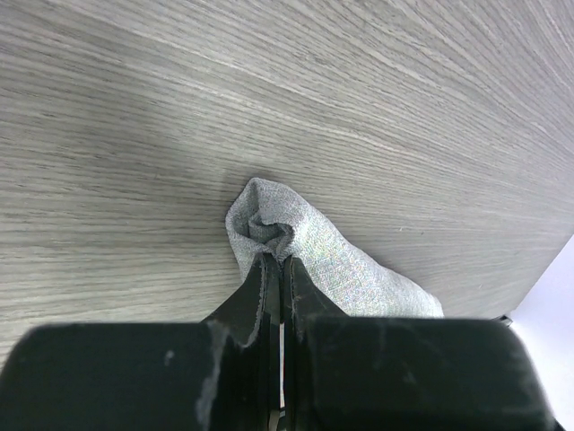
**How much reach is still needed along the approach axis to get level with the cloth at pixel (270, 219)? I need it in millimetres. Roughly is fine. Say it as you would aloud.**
twelve millimetres

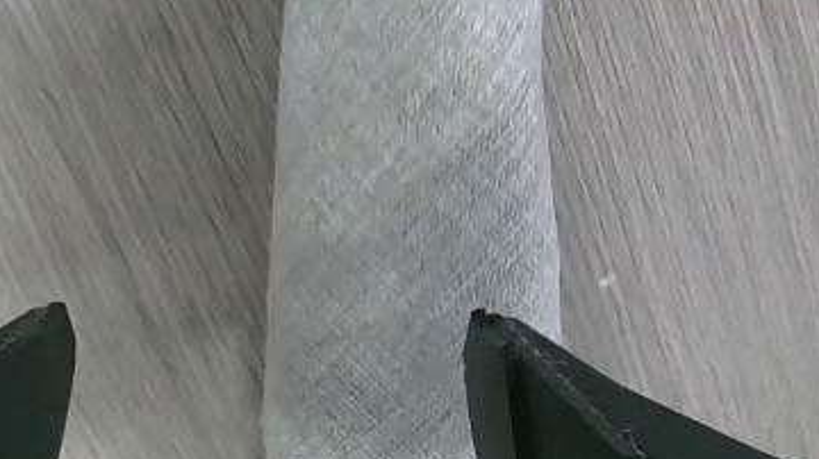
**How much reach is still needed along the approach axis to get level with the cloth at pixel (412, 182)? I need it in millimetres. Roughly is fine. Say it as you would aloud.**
thirty-three millimetres

